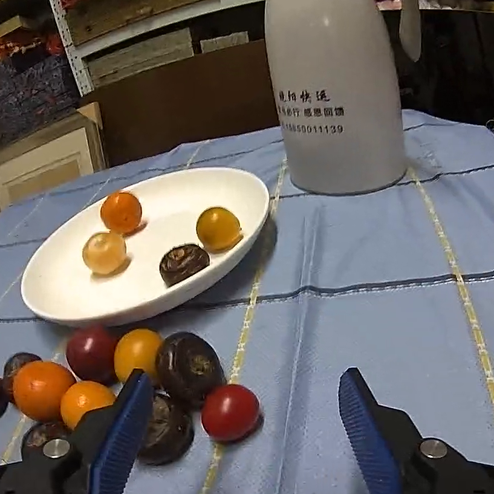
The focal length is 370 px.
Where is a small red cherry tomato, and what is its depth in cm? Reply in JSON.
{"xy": [230, 411], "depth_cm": 18.0}
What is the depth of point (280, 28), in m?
0.30
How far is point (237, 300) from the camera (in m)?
0.28
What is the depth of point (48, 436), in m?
0.19
